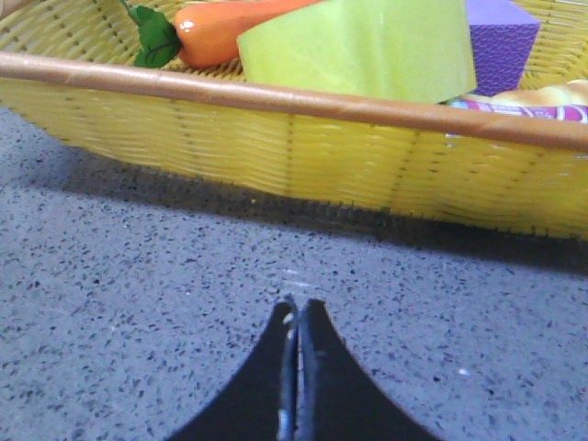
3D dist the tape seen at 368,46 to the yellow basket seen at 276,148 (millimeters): 54
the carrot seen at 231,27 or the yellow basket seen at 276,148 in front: yellow basket
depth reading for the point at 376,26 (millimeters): 177
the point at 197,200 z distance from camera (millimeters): 220
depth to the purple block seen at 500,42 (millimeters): 285
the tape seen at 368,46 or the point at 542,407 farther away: tape seen at 368,46
